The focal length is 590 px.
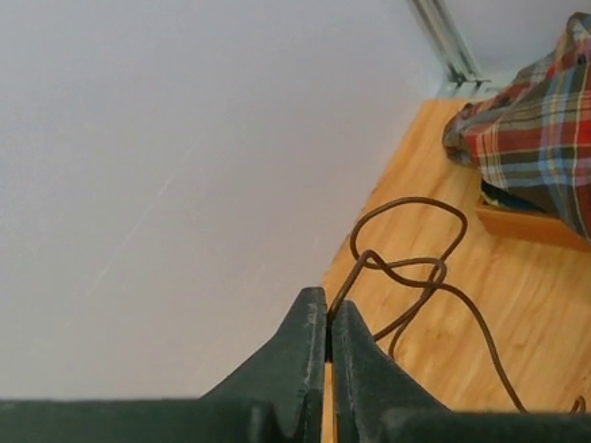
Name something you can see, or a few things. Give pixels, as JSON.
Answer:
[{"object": "brown cable", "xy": [409, 265]}]

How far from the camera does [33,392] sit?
1.627 ft

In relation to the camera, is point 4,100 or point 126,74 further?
point 126,74

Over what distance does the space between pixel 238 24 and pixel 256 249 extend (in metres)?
0.23

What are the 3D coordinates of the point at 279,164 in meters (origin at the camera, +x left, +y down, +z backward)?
(0.016, -0.062, -0.637)

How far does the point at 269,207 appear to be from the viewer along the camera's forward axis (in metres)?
0.64

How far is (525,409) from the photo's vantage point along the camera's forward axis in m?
0.47

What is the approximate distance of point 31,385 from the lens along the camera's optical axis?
494mm

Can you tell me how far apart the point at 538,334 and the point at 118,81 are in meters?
0.43

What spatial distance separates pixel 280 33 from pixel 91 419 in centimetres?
61.6

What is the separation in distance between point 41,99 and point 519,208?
41.7 centimetres

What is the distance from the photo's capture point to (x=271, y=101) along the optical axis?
61.9cm

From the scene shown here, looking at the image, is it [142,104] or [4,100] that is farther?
[142,104]

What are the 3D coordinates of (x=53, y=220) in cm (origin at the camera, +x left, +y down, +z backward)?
(19.7, 0.0, -49.0)

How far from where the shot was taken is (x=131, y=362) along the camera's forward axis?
550 millimetres

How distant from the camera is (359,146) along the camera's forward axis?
71.7 centimetres

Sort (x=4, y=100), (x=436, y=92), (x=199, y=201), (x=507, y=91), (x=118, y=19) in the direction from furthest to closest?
(x=436, y=92)
(x=507, y=91)
(x=199, y=201)
(x=118, y=19)
(x=4, y=100)

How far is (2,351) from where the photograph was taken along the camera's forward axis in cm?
47.6
